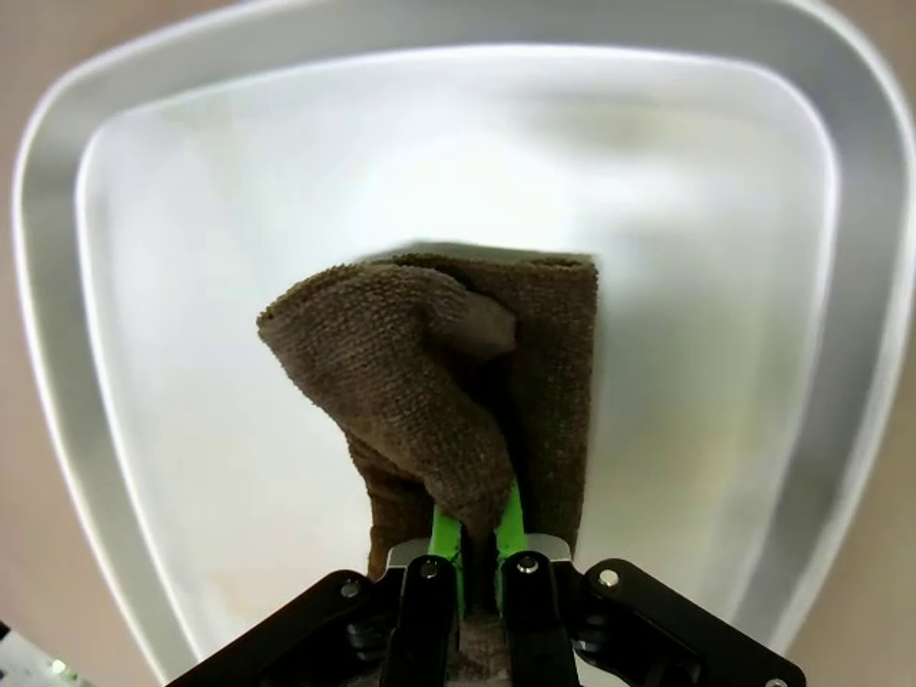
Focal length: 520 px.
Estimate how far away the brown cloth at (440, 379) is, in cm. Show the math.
Actual size ≈ 7.1 cm
Edges: (419, 255), (465, 526)
Apparent size = √((465 - 419)² + (526 - 255)²) = 275 px
Distance = focal length · actual size / apparent size = 520 · 7.1 / 275 = 13.4 cm
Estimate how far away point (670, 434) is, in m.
0.144
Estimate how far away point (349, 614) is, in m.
0.088
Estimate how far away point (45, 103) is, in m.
0.128
